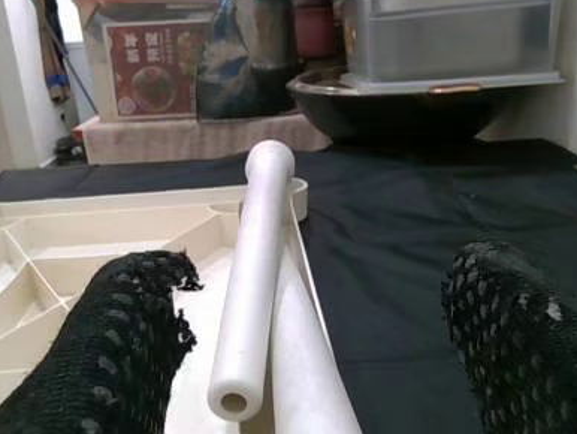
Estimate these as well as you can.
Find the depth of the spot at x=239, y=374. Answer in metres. 0.288 metres.
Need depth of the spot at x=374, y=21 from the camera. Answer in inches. Somewhere near 33.4 inches.
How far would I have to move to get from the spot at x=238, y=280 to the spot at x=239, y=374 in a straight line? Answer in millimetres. My estimate is 105 millimetres.
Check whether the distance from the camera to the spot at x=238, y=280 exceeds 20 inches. nope
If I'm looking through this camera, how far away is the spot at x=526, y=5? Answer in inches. 33.1 inches.
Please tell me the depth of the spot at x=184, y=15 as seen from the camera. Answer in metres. Around 1.234 metres.
